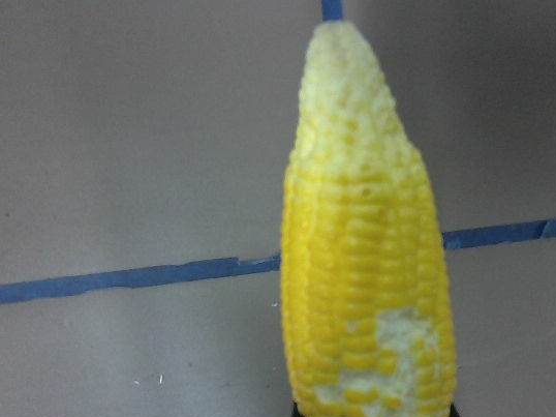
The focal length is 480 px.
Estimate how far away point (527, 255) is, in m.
0.261
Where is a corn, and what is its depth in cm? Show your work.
Location: (368, 320)
Edge pixels: (281, 267), (442, 254)
Apparent size = √((442 − 281)² + (267 − 254)²) = 162 px
Physical size ≈ 3.8 cm
Distance = focal length × physical size ÷ apparent size = 480 × 3.8 ÷ 162 = 11.3 cm
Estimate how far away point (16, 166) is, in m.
0.233
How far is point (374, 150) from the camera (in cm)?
10.3
